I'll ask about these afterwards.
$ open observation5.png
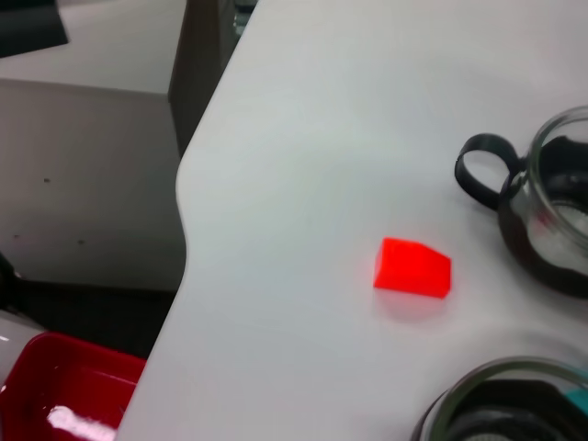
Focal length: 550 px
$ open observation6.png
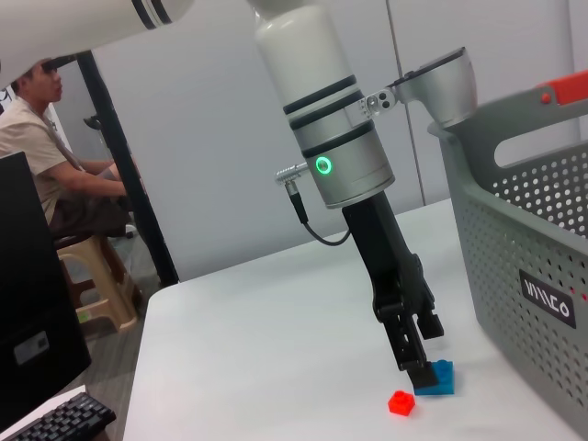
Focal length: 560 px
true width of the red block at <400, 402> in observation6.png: 1.9 centimeters
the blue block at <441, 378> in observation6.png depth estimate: 45.3 centimeters
